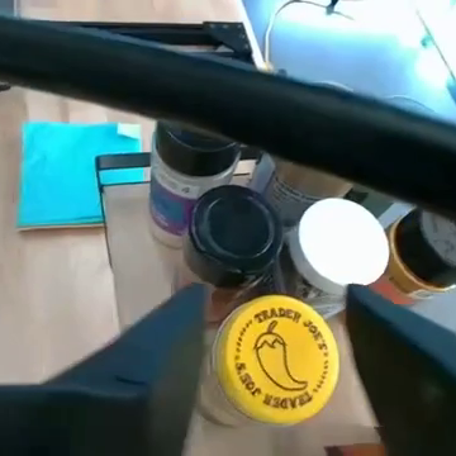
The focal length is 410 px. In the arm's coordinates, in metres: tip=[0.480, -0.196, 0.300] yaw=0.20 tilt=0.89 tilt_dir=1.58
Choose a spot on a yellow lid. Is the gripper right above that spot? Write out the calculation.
Yellow lid: pixel (245, 381)
Where the gripper would land: (236, 344)
Offset right in the image ≈ 0.003 m
Offset up in the image ≈ -0.014 m
Image right, in the arm's axes = (cos(yaw), sin(yaw)) = (cos(0.20), sin(0.20)) = (0.980, 0.199)
Image up, in the arm's axes = (-sin(yaw), cos(yaw)) = (-0.199, 0.980)
Move = offset right × image right + offset up × image up = 0.003 × (0.980, 0.199) + (-0.014) × (-0.199, 0.980) = (0.006, -0.013) m
Target = tip + move = (0.480, -0.196) + (0.006, -0.013) = (0.486, -0.209) m
Length of the move = √(0.006² + (-0.013)²) = 0.014 m
Lined up (within 0.02 m)? 0.014 < 0.02, so yes
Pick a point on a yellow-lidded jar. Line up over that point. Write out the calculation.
Yellow-lidded jar: pixel (281, 355)
Where the gripper would land: (236, 344)
Offset right in the image ≈ 0.018 m
Offset up in the image ≈ -0.004 m
Image right, in the arm's axes = (cos(yaw), sin(yaw)) = (cos(0.20), sin(0.20)) = (0.980, 0.199)
Image up, in the arm's axes = (-sin(yaw), cos(yaw)) = (-0.199, 0.980)
Move = offset right × image right + offset up × image up = 0.018 × (0.980, 0.199) + (-0.004) × (-0.199, 0.980) = (0.018, 0.000) m
Target = tip + move = (0.480, -0.196) + (0.018, 0.000) = (0.498, -0.196) m
Length of the move = √(0.018² + 0.000²) = 0.018 m
Lined up before the move (within 0.02 m)? 0.018 < 0.02, so yes
